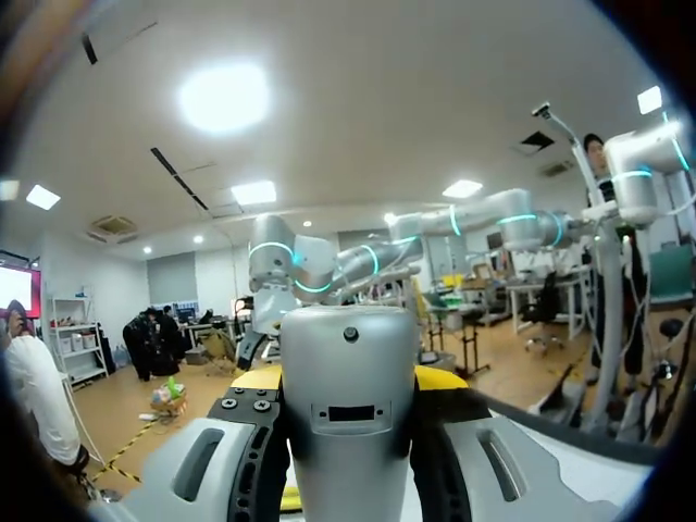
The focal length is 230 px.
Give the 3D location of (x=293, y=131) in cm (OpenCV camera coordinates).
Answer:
(-58.8, -134.1, 189.4)

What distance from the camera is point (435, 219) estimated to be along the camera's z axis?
0.695 metres

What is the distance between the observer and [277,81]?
1216 mm

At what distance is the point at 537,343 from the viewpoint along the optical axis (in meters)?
2.036

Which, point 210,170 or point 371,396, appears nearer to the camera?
point 371,396

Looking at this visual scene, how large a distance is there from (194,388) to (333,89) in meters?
3.780

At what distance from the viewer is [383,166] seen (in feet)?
9.619

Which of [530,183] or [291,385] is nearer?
[291,385]

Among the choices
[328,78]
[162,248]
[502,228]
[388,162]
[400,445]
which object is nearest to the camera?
[400,445]

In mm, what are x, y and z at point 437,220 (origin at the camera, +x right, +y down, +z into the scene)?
(268, -156, 689)

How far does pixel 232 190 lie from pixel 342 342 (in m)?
3.311

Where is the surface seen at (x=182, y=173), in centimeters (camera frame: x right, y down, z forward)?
(-196.3, -109.6, 192.7)

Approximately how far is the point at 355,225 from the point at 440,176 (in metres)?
2.359

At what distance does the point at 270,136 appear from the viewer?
1885 millimetres

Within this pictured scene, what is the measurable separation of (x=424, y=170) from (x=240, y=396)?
356.7cm

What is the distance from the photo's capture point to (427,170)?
10.137 ft

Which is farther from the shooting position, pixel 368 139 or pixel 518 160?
pixel 518 160

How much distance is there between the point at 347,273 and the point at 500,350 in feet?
9.022

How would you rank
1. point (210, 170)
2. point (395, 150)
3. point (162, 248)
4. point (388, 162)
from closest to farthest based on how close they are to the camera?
point (210, 170) < point (395, 150) < point (388, 162) < point (162, 248)

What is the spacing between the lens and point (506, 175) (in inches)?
128.36

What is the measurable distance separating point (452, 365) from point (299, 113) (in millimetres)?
2748

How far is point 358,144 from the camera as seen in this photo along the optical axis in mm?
2320

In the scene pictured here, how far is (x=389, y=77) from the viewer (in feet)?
4.426
